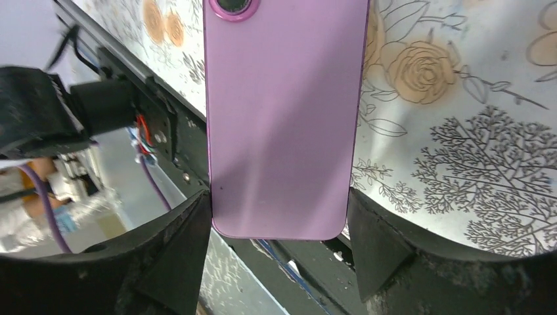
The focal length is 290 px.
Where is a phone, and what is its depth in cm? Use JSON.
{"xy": [285, 45], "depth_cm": 11.7}
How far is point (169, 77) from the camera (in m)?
0.290
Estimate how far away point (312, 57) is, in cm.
11.9
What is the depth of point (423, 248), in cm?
7.2
